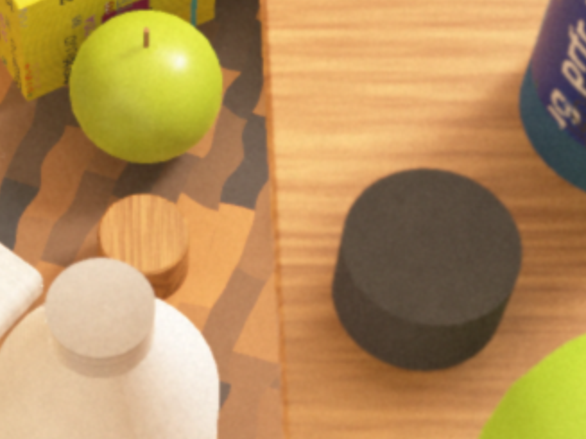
- Report the depth value at the cap at pixel (x=425, y=269).
- Its depth is about 340 mm.
- Which is the more distant of the spot at (x=527, y=350) and the spot at (x=158, y=292)?
- The spot at (x=158, y=292) is further.
- how far away is the spot at (x=97, y=146) from the camera in this shot
- Maybe 669 mm.
- I want to know how far the spot at (x=404, y=45) is from the camera.
- Maybe 394 mm.
- Is the separation between the spot at (x=94, y=33) and the camera under 1000 mm?
- Yes.
- need distance the spot at (x=94, y=33) to the spot at (x=413, y=56)
- About 291 mm.
